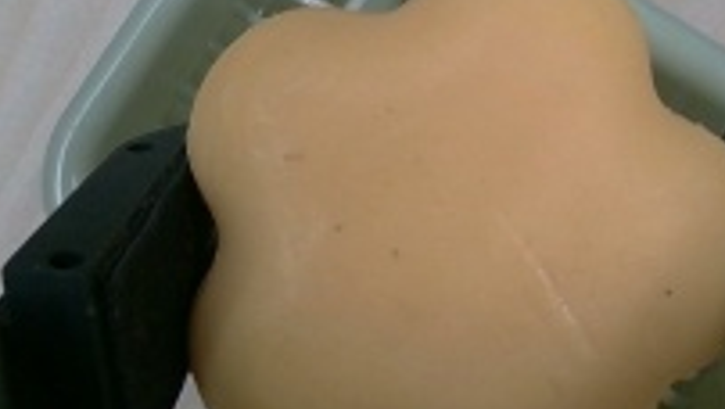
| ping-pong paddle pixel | Not in view |
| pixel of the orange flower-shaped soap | x=468, y=238 |
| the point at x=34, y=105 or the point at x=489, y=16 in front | The point at x=489, y=16 |
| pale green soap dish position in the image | x=192, y=23 |
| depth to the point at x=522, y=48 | 8 cm |
